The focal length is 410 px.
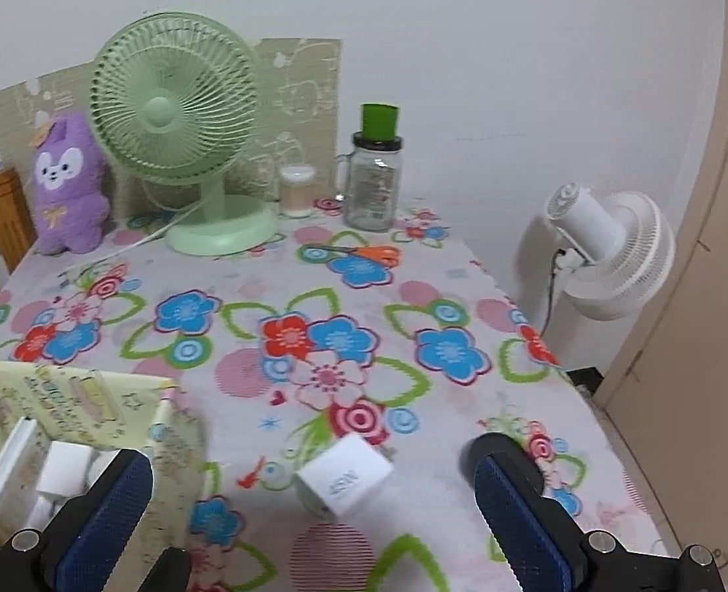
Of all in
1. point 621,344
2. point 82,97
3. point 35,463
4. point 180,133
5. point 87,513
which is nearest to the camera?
point 87,513

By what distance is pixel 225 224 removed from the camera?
0.553 metres

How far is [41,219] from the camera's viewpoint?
1.542ft

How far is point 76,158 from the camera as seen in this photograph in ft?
1.533

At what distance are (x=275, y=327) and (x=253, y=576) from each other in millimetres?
253

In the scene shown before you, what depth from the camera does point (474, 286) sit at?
519 mm

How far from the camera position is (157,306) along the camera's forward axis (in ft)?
1.401

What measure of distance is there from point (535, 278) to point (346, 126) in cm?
61.1

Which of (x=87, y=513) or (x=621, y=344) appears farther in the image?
(x=621, y=344)

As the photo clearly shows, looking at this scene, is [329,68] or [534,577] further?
[329,68]

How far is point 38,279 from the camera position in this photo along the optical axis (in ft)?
1.489

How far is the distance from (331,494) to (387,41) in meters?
0.645

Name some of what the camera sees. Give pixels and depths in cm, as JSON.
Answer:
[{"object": "tablecloth", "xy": [250, 404], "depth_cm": 33.1}, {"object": "white charger", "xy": [346, 483], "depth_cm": 25.5}]

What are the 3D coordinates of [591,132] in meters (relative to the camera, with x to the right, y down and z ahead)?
(0.518, -0.376, 0.757)

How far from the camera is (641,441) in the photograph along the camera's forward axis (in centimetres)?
112.8

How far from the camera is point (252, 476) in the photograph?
0.276 m

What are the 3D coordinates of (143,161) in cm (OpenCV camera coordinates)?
(-25.2, -16.6, 40.9)

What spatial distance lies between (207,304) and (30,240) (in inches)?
17.14
